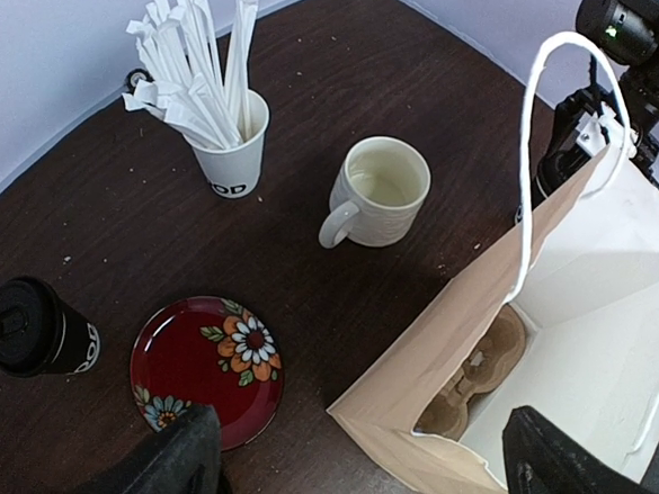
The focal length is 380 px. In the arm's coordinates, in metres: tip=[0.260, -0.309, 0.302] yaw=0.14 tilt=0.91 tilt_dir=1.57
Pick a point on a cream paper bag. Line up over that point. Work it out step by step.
Cream paper bag: pixel (608, 302)
Going straight down, the gripper lands at: (311, 417)
Offset right in the image ≈ 0.232 m
Offset up in the image ≈ 0.079 m
Image right, in the arm's axes = (cos(yaw), sin(yaw)) = (cos(0.14), sin(0.14)) = (0.990, 0.140)
Image up, in the arm's axes = (-sin(yaw), cos(yaw)) = (-0.140, 0.990)
Move = offset right · image right + offset up · image up = 0.232 · (0.990, 0.140) + 0.079 · (-0.140, 0.990) = (0.219, 0.111) m
Goal = tip + move = (0.260, -0.309) + (0.219, 0.111) = (0.479, -0.198) m
Distance to move = √(0.219² + 0.111²) = 0.246 m
Lined up already (within 0.02 m)? 0.246 ≥ 0.02, so no
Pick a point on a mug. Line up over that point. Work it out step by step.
Mug: pixel (392, 181)
Going straight down, the gripper lands at: (311, 417)
Offset right in the image ≈ 0.078 m
Offset up in the image ≈ 0.262 m
Image right, in the arm's axes = (cos(yaw), sin(yaw)) = (cos(0.14), sin(0.14)) = (0.990, 0.140)
Image up, in the arm's axes = (-sin(yaw), cos(yaw)) = (-0.140, 0.990)
Move = offset right · image right + offset up · image up = 0.078 · (0.990, 0.140) + 0.262 · (-0.140, 0.990) = (0.041, 0.270) m
Goal = tip + move = (0.260, -0.309) + (0.041, 0.270) = (0.301, -0.039) m
Distance to move = √(0.041² + 0.270²) = 0.273 m
Lined up already (within 0.02 m)? 0.273 ≥ 0.02, so no
